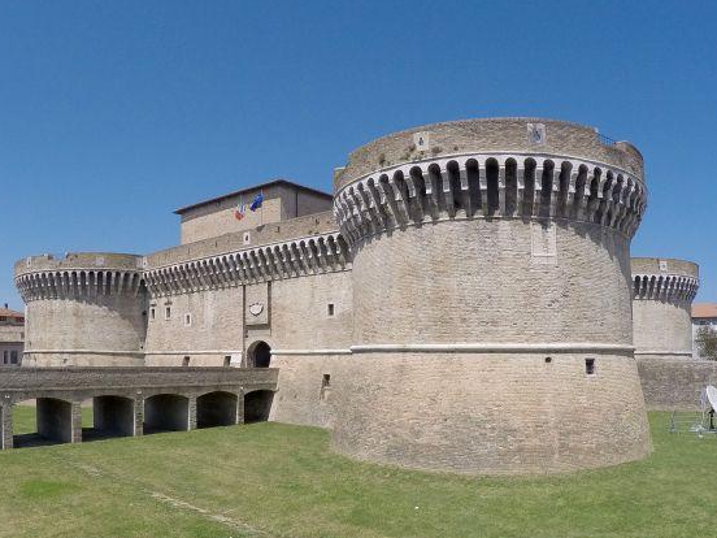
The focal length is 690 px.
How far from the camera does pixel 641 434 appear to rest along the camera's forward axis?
2389 centimetres

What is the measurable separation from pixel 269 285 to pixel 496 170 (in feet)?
57.4

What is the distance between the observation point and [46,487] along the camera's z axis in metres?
19.9

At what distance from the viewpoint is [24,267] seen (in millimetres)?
46794

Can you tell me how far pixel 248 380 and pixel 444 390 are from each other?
15.2 metres

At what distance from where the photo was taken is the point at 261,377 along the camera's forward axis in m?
35.3

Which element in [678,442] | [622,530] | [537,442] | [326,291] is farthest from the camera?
[326,291]

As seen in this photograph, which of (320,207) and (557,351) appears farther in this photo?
(320,207)

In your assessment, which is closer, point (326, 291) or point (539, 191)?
point (539, 191)

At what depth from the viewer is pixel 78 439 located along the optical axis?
28.4 m

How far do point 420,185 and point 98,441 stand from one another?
17.6m

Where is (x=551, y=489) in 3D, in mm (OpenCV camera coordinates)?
(5118, 5876, 19319)

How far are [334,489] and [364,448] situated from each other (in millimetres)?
4077

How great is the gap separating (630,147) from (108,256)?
110 ft

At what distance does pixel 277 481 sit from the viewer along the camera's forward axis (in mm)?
20940

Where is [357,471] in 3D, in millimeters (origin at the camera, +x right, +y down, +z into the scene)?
(-62, 6293, 22036)

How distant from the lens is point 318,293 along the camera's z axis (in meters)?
33.6

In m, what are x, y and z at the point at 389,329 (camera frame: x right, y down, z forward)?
(0.99, 2.02, 23.70)

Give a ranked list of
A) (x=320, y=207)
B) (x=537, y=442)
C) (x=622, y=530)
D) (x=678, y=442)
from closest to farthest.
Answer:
(x=622, y=530), (x=537, y=442), (x=678, y=442), (x=320, y=207)

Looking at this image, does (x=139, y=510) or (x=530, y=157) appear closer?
(x=139, y=510)

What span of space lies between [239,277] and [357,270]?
13636mm

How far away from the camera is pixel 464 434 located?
70.7ft

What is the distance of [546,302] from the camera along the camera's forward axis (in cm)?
2229
